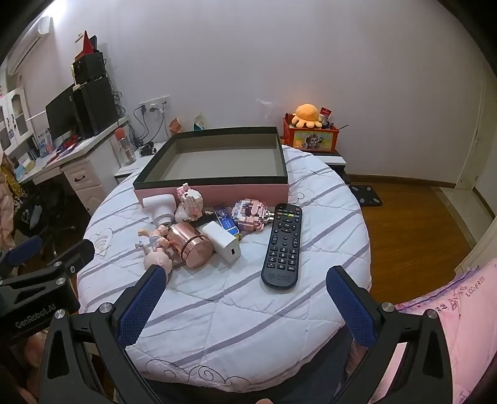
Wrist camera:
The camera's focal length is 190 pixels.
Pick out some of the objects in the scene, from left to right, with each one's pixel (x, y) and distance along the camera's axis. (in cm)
- pink figurine: [158, 256], 22.4 cm
- pink figurine: [190, 206], 27.8 cm
- rose gold metal jar: [193, 247], 23.1 cm
- white power adapter: [225, 244], 23.2 cm
- blue small packet: [225, 221], 29.3 cm
- pink box with black rim: [227, 166], 42.1 cm
- pink figurine: [248, 215], 29.2 cm
- black remote control: [280, 269], 22.4 cm
- orange octopus plush toy: [307, 114], 98.3 cm

